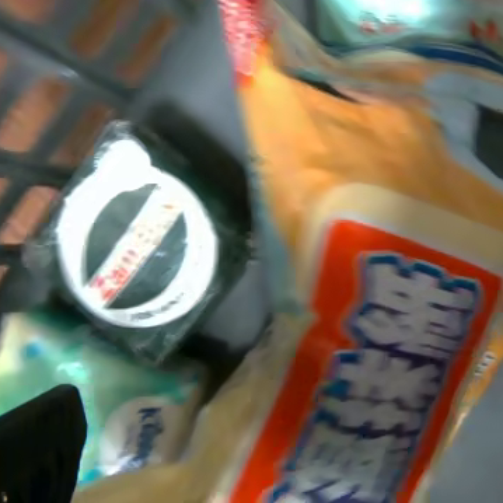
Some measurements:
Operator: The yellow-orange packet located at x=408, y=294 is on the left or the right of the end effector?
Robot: My answer: right.
